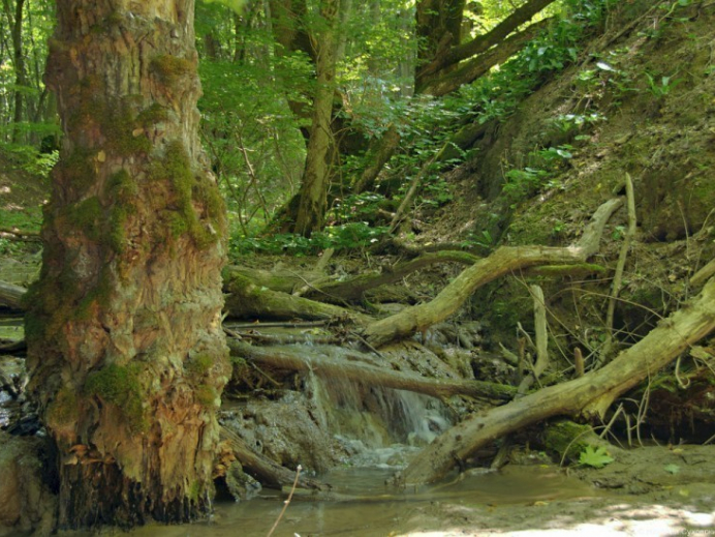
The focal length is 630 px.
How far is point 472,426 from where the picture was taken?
15.4 feet

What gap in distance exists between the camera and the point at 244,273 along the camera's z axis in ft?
24.1

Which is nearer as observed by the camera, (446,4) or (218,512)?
(218,512)

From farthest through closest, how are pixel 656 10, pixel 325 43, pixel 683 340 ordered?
pixel 325 43 → pixel 656 10 → pixel 683 340

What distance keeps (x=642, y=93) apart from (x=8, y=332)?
7.57 meters

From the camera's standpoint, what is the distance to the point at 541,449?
15.8 feet

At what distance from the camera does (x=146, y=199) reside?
3.52 metres

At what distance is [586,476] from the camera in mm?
4238

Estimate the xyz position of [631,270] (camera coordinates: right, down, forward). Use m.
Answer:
(2.64, 0.02, 6.01)

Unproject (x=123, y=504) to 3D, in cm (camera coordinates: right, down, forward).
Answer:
(-126, 127, 343)

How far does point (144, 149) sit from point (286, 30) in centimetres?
880

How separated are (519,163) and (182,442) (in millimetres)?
6410

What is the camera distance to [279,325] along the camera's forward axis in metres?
6.55

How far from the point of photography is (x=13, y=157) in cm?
2003

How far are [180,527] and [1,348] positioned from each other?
270 cm

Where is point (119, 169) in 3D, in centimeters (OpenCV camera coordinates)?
(-131, -55, 352)

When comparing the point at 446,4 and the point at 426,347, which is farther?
the point at 446,4

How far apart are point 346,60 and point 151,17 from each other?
29.6ft

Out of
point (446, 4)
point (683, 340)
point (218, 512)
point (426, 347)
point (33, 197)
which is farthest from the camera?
point (33, 197)

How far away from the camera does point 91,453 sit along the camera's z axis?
11.0 ft

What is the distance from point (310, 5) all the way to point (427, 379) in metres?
7.40

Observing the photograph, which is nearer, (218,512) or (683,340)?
(218,512)

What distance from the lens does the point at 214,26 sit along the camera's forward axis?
1007cm
